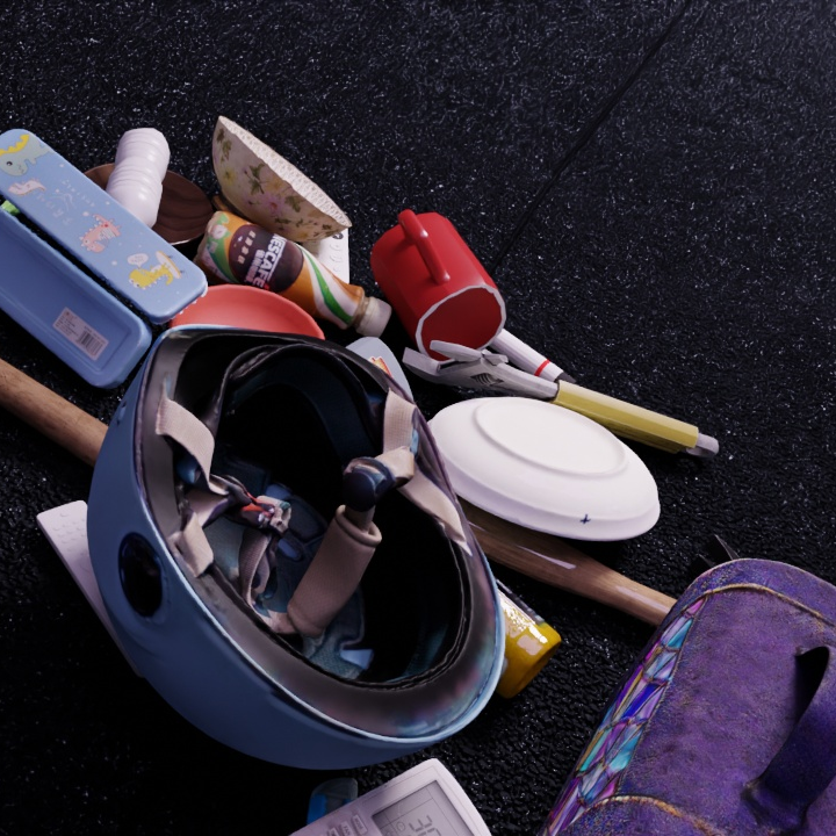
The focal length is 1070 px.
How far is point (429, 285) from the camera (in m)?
0.84
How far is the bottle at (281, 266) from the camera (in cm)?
88.1
